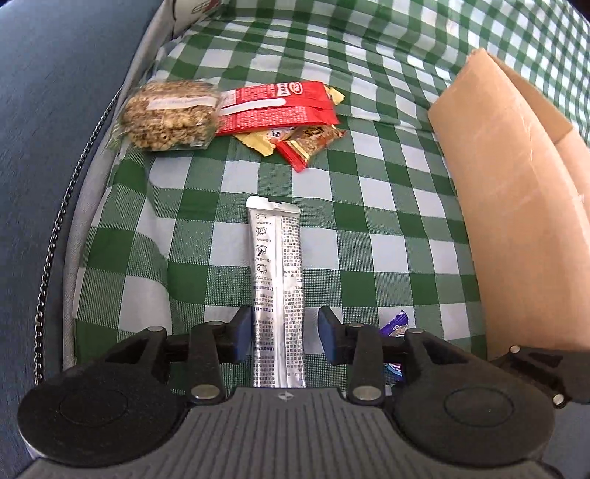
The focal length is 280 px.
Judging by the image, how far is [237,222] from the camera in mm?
192

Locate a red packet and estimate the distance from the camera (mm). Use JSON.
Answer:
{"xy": [277, 107], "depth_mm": 214}

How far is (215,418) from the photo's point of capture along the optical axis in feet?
0.168

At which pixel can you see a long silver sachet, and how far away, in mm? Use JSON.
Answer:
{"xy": [277, 276], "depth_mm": 169}

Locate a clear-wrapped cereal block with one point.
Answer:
(170, 114)

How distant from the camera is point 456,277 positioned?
21.4cm

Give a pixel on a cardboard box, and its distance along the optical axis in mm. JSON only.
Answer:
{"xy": [508, 184], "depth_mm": 180}

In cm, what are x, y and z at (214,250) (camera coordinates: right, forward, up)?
(-4.9, 18.1, -0.2)

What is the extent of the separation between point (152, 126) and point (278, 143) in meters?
0.103

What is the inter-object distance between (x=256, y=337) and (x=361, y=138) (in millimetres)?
213

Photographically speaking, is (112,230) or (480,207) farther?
(480,207)

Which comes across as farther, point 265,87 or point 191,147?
point 265,87

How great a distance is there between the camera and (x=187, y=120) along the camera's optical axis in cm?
17.1

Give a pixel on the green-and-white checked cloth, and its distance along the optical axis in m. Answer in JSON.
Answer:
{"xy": [368, 220], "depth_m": 0.217}

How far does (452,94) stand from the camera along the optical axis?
0.248m

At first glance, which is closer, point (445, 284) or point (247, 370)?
point (247, 370)

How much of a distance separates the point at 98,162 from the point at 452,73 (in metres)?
0.574

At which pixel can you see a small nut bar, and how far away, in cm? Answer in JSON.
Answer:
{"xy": [313, 140], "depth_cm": 22.2}

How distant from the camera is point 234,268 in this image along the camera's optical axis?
0.179m

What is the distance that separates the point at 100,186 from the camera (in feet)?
0.526

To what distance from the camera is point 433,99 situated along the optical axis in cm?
32.4

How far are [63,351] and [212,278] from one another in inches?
4.46

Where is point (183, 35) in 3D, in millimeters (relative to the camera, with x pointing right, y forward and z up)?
(-139, 266, 281)
